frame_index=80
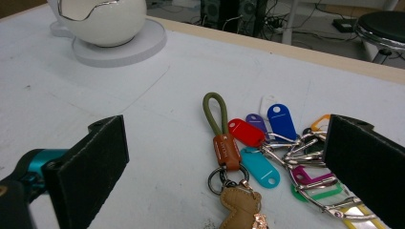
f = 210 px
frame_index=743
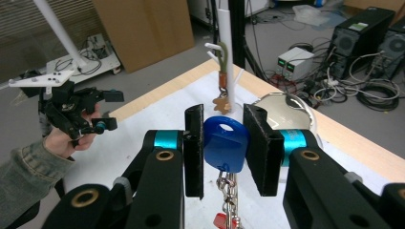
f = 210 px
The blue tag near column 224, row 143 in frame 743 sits 4 inches from the camera.
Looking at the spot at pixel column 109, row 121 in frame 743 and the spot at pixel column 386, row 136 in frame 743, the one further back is the spot at pixel column 386, row 136 in frame 743.
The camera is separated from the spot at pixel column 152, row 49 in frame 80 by 14 inches.
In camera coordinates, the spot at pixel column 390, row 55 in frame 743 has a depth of 51 inches.
